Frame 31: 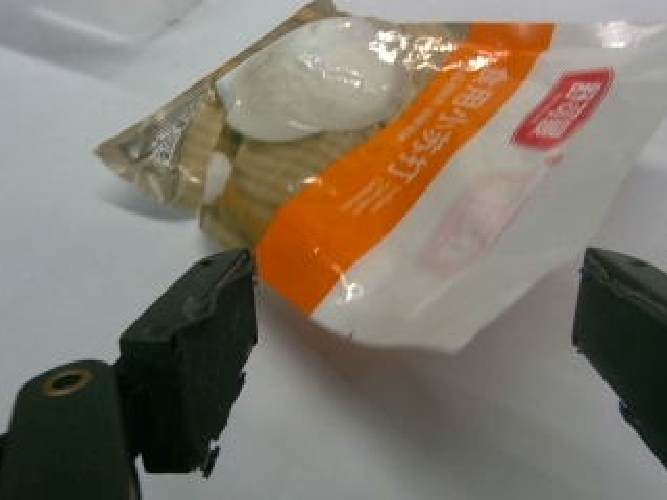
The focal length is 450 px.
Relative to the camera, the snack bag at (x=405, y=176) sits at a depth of 6 inches.
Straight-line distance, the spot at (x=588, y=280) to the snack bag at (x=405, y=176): 3 inches.
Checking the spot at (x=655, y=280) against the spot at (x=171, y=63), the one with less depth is the spot at (x=655, y=280).
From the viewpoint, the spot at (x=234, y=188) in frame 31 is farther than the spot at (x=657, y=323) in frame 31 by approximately 4 inches.
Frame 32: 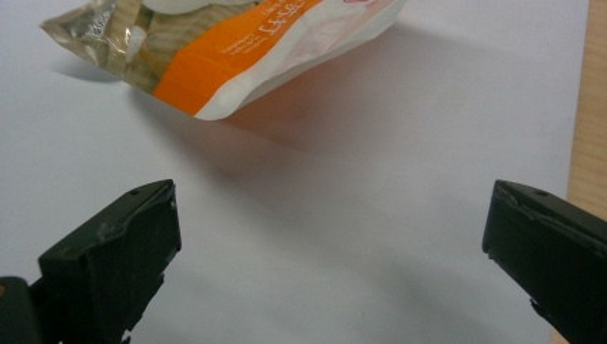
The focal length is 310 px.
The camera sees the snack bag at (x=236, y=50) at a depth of 6 inches.
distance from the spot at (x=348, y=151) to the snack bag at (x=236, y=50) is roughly 3 inches
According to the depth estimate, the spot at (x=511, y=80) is 7 inches from the camera.
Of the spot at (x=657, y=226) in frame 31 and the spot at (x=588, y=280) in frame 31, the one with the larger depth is the spot at (x=657, y=226) in frame 31.
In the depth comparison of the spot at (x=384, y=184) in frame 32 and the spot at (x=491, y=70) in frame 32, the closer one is the spot at (x=384, y=184) in frame 32.
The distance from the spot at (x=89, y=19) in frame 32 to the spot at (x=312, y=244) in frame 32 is 7 inches.
